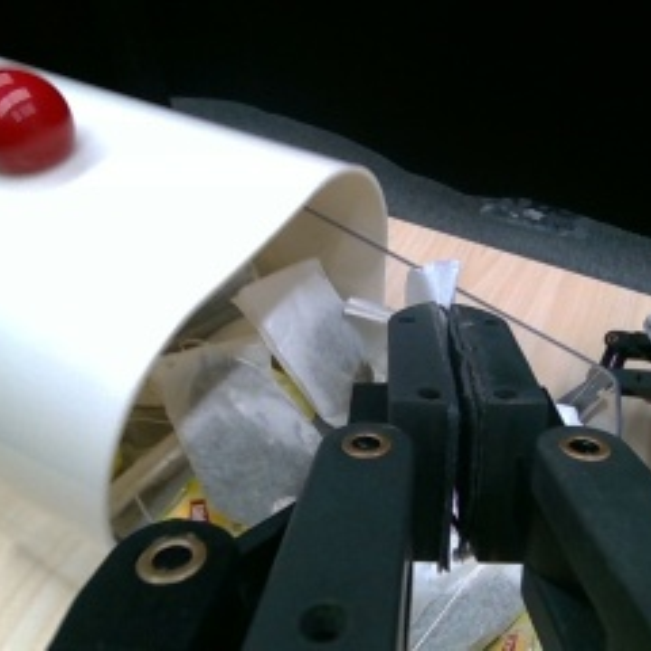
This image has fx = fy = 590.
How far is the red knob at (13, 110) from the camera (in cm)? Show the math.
Actual size: about 2.5 cm
Opposite edges: (13, 69), (13, 172)
Size in pixels = 172 - 69 = 103 px
Depth = focal length * actual size / size in pixels = 590 * 2.5 / 103 = 14.3 cm
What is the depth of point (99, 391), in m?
0.12
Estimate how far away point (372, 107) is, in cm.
153.7
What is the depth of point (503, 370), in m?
0.09
